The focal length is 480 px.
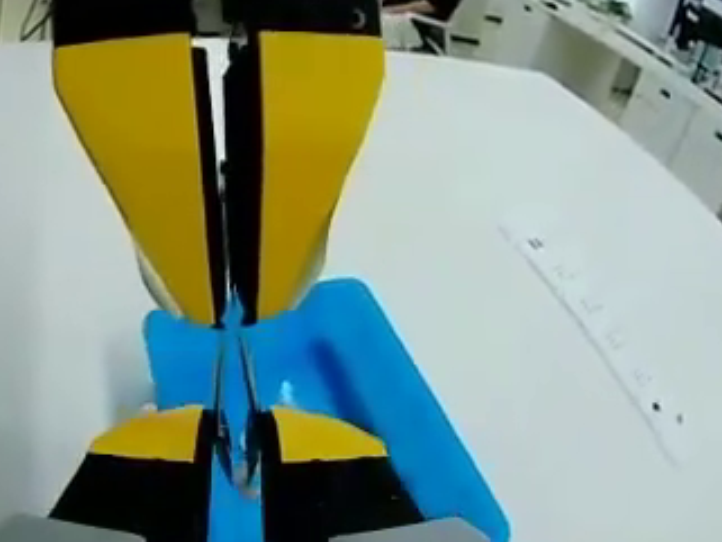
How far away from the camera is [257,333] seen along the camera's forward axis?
0.26 m

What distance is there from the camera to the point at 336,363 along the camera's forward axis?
0.918ft

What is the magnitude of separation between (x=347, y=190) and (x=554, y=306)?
212 millimetres

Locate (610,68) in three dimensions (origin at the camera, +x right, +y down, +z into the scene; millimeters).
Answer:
(1837, -1275, 2798)

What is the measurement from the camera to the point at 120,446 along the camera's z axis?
0.260ft

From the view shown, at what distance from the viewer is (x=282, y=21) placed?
0.06 metres

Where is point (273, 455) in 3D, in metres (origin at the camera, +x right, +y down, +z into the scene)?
(-0.015, 0.037, 0.088)

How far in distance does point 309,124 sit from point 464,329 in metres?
0.29

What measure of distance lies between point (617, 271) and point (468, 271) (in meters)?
0.20

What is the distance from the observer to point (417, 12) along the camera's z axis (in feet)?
6.56

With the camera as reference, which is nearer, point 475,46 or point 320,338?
point 320,338

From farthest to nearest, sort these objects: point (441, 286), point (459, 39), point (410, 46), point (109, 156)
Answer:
1. point (459, 39)
2. point (410, 46)
3. point (441, 286)
4. point (109, 156)

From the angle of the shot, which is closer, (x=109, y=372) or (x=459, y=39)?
(x=109, y=372)

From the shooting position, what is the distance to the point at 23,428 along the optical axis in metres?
0.19

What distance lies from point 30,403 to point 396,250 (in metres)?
0.28

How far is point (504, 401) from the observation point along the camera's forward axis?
0.30m

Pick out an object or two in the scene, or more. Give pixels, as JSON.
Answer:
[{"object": "tweezers", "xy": [250, 383]}]

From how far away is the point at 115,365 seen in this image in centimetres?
23.4
